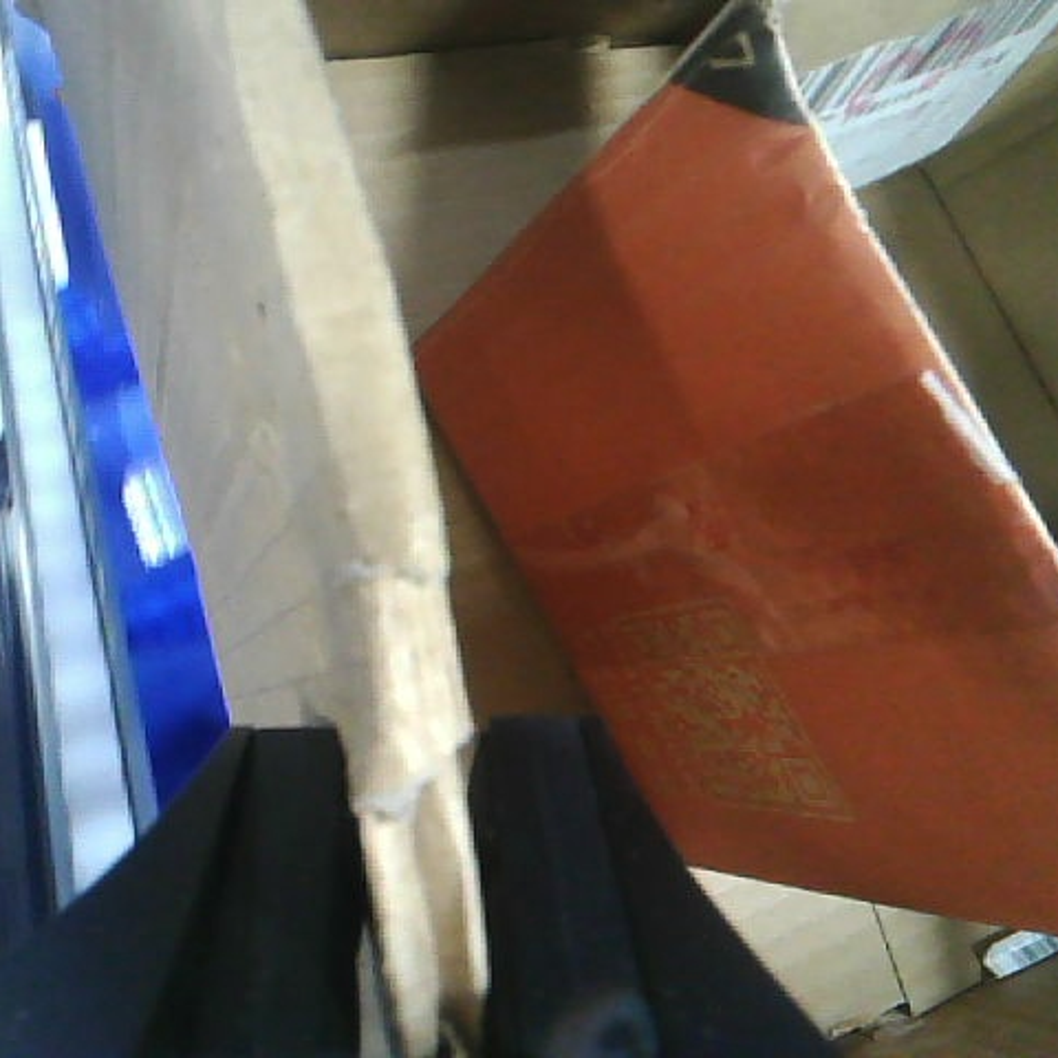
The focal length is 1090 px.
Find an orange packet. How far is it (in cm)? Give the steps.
Position in the image: (752, 488)
Endpoints: (578, 177), (989, 922)
Size in pixels = √((989 − 578)² + (922 − 177)²) = 851 px
True size ≈ 15.1 cm
Distance = focal length × true size ÷ size in pixels = 1090 × 15.1 ÷ 851 = 19.3 cm
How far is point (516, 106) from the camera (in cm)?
33.4
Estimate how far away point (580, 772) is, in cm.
9.2
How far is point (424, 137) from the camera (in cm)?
32.1
